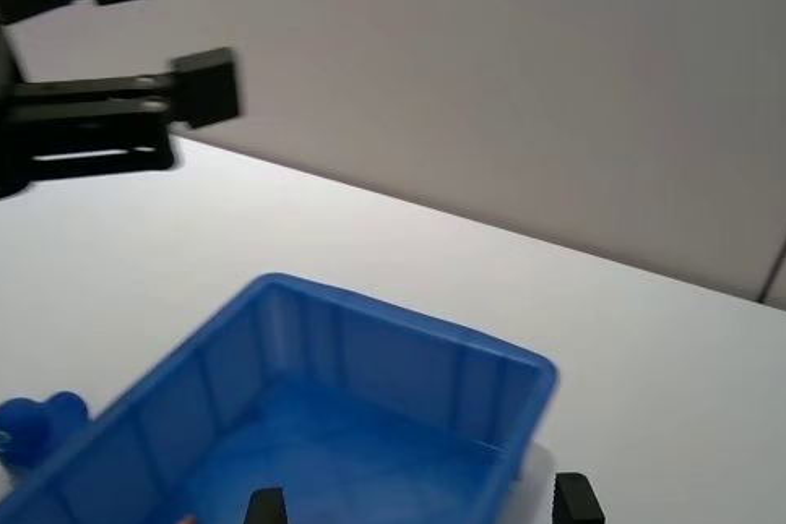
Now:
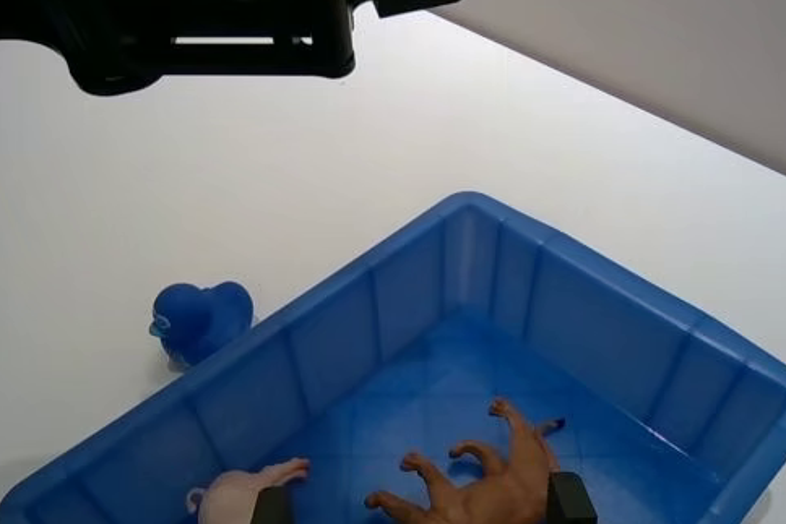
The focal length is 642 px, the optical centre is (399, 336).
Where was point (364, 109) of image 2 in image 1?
[160, 228]
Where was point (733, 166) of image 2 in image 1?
[474, 230]
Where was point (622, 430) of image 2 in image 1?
[434, 439]
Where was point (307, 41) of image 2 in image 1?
[150, 149]
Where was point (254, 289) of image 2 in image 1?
[85, 398]
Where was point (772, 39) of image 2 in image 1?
[476, 135]
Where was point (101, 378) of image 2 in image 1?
out of view
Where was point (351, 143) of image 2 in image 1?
[154, 258]
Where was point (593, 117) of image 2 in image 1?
[360, 209]
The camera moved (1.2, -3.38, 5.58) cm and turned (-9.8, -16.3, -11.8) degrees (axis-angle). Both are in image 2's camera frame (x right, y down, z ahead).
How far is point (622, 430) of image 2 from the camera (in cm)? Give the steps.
Same point in image 1: (434, 439)
Lens distortion: small
Corrected for the turn = (434, 439) rotated by (9.8, 16.3, 11.8) degrees = (611, 355)
Shift in y = 355 - 430 = -75 px
Pixels from centre = 355 - 336 = 19 px
Depth = (focal length * move down - pixels from centre * move ahead) / shift = (642 * (-3.38) - 19 * 5.58) / (-75) = (-2169.96 - 106.02) / (-75) = -2275.98 / (-75) = 30.3 cm
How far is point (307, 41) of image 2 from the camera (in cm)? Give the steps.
Same point in image 1: (150, 149)
Lens distortion: small
Corrected for the turn = (150, 149) rotated by (9.8, 16.3, 11.8) degrees = (387, 8)
Shift in x = 387 - 307 = 80 px
Pixels from centre = 387 - 399 = -12 px
Depth = (focal length * move right - pixels from centre * move ahead) / shift = (642 * 1.2 - (-12) * 5.58) / 80 = (770.4 - (-66.96)) / 80 = 837.36 / 80 = 10.5 cm
